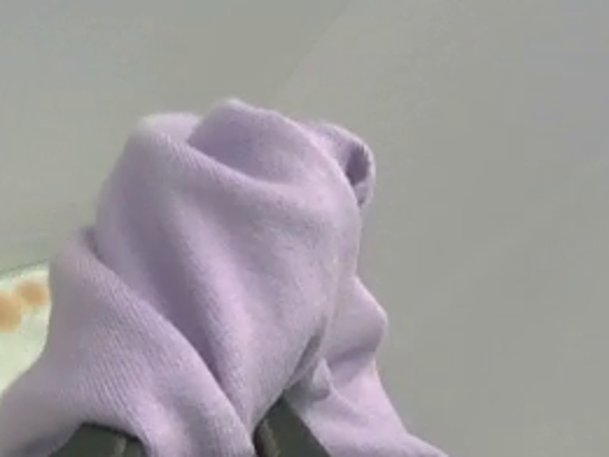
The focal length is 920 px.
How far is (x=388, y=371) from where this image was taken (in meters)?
0.851

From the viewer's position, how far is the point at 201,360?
0.391 ft

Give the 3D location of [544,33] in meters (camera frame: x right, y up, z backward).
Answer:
(0.182, 0.148, -0.733)

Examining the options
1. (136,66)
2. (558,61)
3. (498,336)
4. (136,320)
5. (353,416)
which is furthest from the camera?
(498,336)

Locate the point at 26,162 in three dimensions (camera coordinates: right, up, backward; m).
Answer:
(-0.205, 0.049, -0.661)

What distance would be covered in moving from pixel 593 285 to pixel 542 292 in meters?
0.041

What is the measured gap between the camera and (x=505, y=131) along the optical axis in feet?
2.501

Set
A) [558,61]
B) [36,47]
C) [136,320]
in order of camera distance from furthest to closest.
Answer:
[558,61] > [36,47] > [136,320]

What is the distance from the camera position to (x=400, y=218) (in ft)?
2.705

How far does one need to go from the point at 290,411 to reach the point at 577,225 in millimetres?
653

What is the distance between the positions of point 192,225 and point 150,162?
0.014m

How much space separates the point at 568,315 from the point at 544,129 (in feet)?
0.491

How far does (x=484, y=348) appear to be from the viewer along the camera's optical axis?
2.618 feet

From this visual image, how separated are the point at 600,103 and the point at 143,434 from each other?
66.5 centimetres

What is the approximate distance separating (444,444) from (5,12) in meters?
0.534

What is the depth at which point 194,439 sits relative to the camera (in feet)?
0.367

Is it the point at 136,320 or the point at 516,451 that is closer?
the point at 136,320

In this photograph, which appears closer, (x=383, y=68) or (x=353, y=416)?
(x=353, y=416)

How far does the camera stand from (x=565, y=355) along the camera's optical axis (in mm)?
760

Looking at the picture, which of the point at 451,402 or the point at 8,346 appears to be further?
the point at 451,402

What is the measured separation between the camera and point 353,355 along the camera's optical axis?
0.160 meters

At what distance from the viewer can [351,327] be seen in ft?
0.512

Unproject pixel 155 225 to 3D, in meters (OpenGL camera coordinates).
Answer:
(-0.022, 0.000, -0.133)
